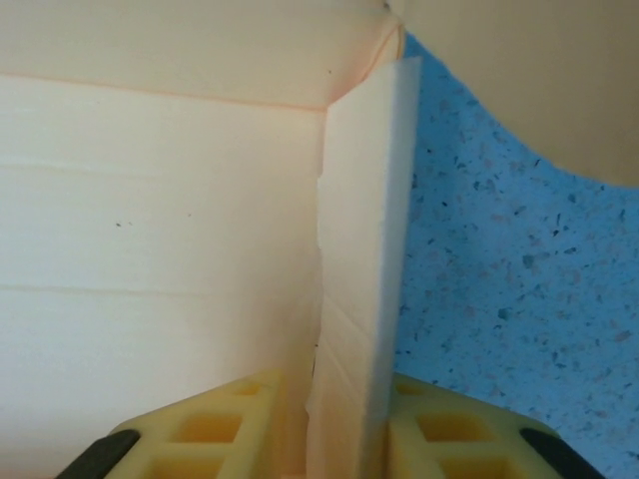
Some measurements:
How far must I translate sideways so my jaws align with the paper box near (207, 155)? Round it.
3cm left
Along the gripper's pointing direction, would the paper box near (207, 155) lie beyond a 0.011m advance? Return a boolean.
True
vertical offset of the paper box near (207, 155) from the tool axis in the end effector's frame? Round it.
5cm up
